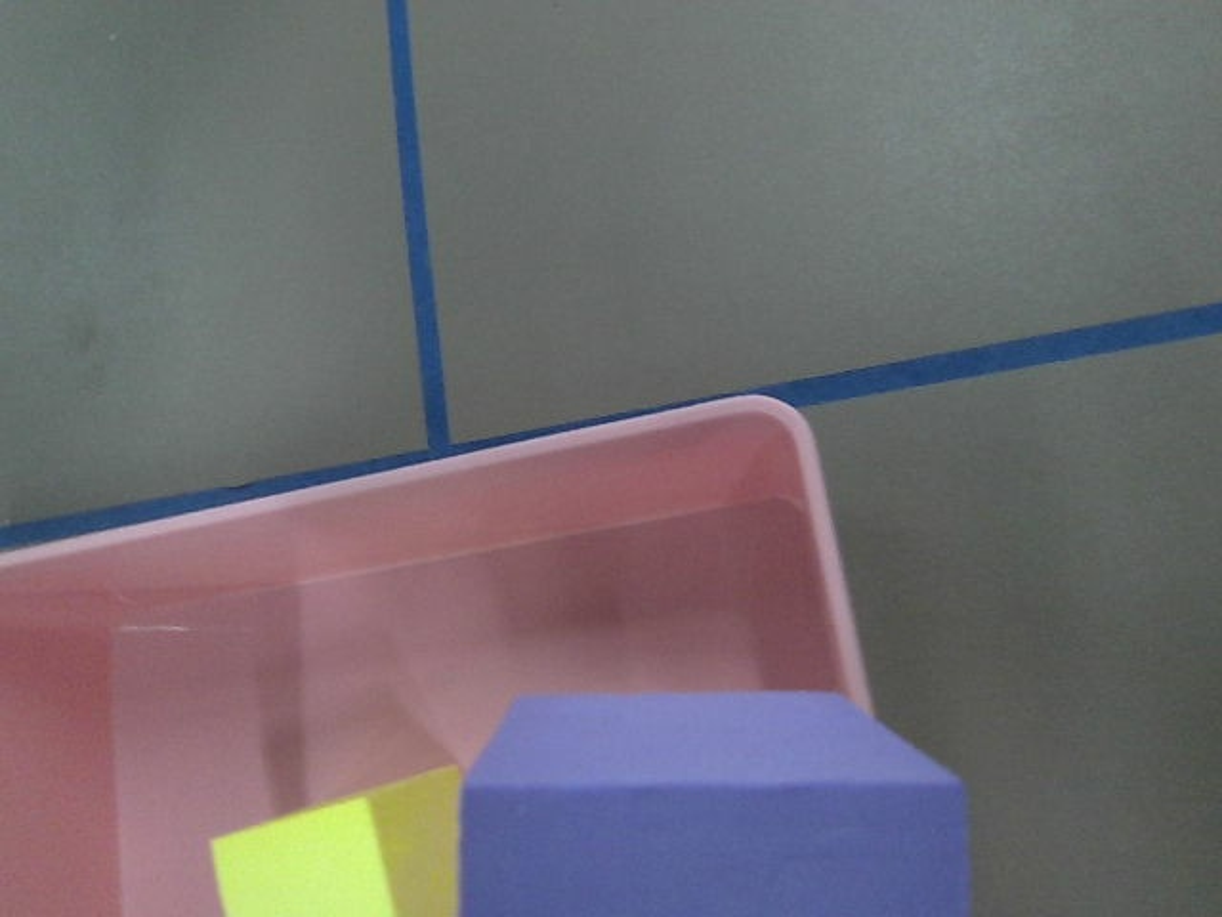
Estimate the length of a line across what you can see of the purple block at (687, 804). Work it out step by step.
Actual span ≈ 5.5 cm
Opposite edges: (463, 804), (965, 804)
Apparent span = 965 − 463 = 502 px
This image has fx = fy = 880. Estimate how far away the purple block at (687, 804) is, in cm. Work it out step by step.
Distance = focal length × actual span ÷ apparent span = 880 × 5.5 ÷ 502 = 9.6 cm
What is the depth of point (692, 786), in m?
0.097
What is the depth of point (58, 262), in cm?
42.6
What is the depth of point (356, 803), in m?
0.272
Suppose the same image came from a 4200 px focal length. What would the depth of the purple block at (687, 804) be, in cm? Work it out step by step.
Distance = focal length × actual span ÷ apparent span = 4200 × 5.5 ÷ 502 = 46.0 cm
